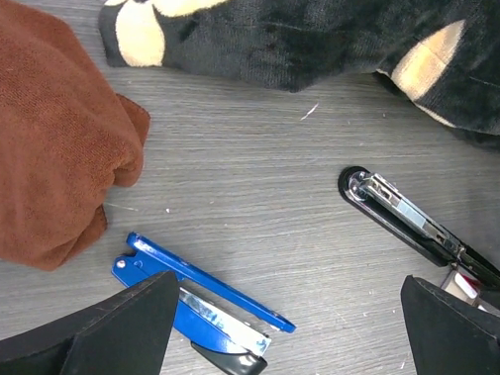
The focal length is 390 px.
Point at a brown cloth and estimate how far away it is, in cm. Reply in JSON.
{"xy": [59, 138], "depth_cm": 21.1}
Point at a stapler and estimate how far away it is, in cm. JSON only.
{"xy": [225, 338], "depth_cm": 30.8}
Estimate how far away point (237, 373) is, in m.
0.310
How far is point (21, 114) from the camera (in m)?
0.209
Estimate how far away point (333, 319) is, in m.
0.371
